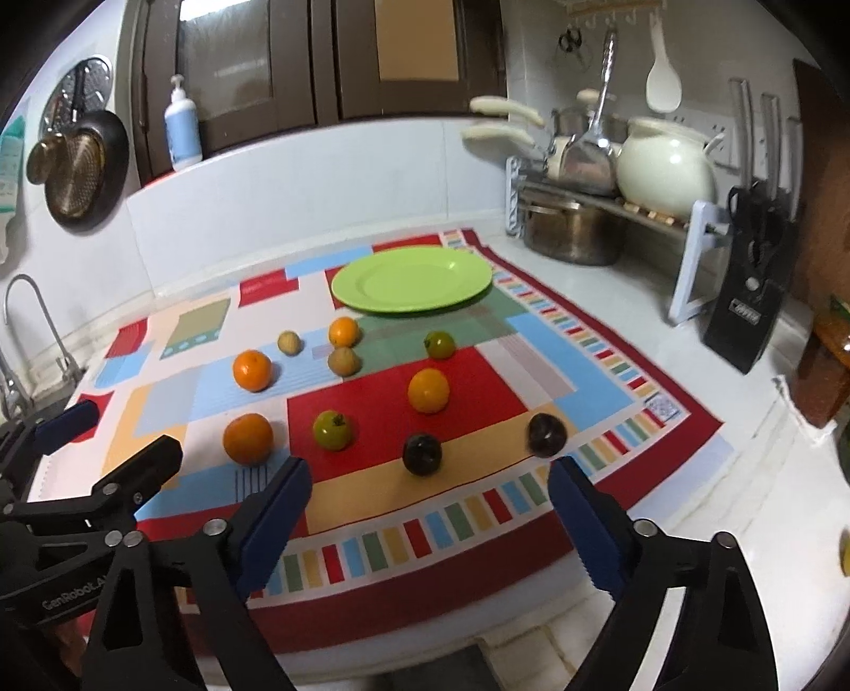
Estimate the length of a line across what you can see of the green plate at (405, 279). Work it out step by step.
Actual size ≈ 21.8 cm
Opposite edges: (331, 285), (491, 273)
Size in the image = sqrt((491 - 331)^2 + (285 - 273)^2) = 160 px
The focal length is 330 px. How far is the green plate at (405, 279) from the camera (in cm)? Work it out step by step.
Distance from the camera = focal length * actual size / size in the image = 330 * 21.8 / 160 = 45.0 cm
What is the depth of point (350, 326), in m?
0.326
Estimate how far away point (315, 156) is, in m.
0.437
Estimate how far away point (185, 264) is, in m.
0.444
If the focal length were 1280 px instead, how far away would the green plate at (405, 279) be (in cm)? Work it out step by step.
Distance from the camera = focal length * actual size / size in the image = 1280 * 21.8 / 160 = 174.4 cm
